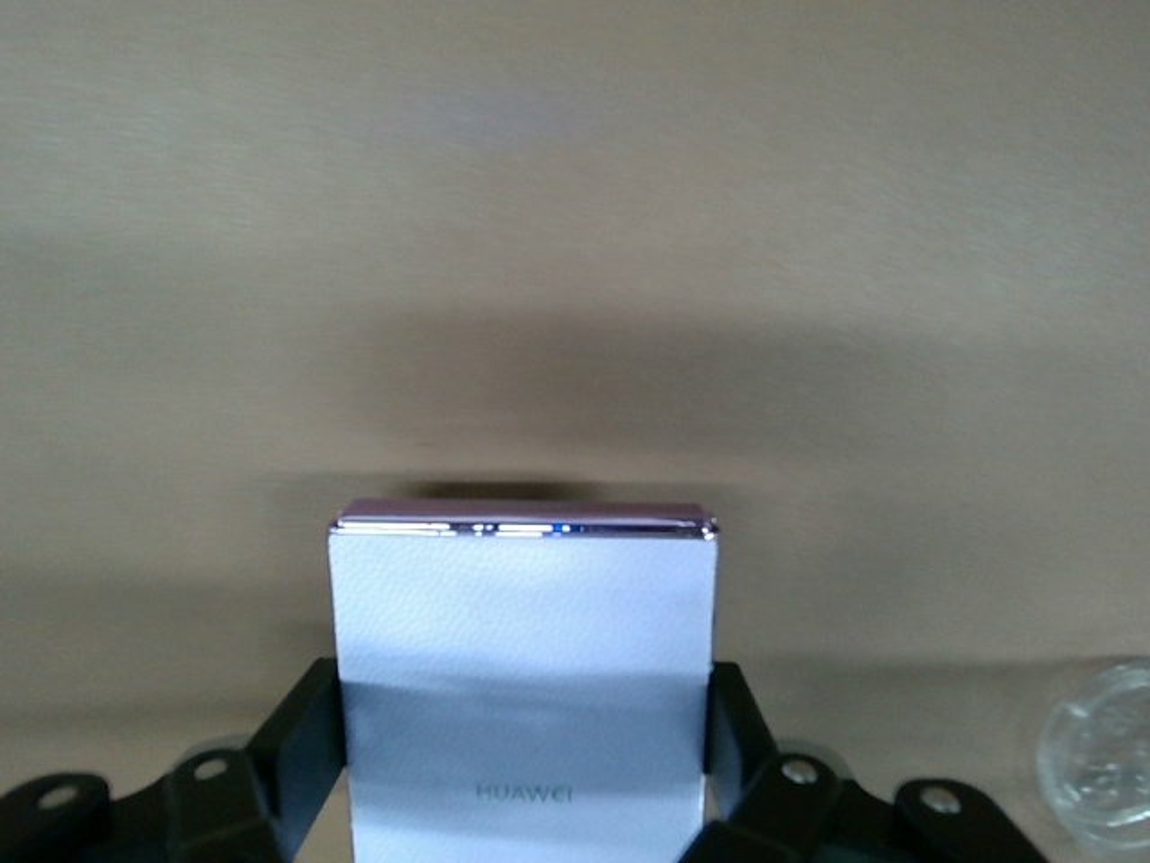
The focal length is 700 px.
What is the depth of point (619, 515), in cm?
13.3
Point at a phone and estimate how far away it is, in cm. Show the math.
Location: (525, 642)
Opposite edges: (342, 681), (707, 681)
Apparent size = 707 - 342 = 365 px
Real size ≈ 7.0 cm
Depth = focal length · real size / apparent size = 700 · 7.0 / 365 = 13.4 cm
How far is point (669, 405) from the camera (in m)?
0.17
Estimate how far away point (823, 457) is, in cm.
17.8
